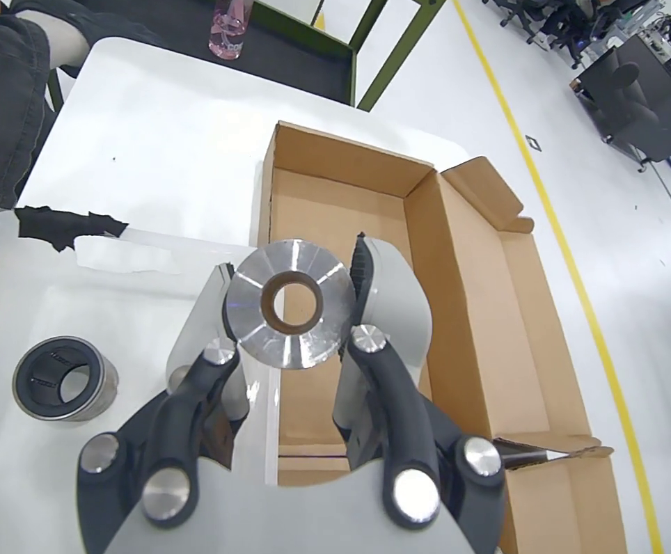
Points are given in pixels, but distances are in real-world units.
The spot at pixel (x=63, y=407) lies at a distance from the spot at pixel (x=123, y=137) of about twelve inches.
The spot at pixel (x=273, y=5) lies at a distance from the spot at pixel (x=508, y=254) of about sixty-nine inches.
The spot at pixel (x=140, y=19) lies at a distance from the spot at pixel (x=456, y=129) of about sixty-six inches.
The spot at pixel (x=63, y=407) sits eight inches from the camera.
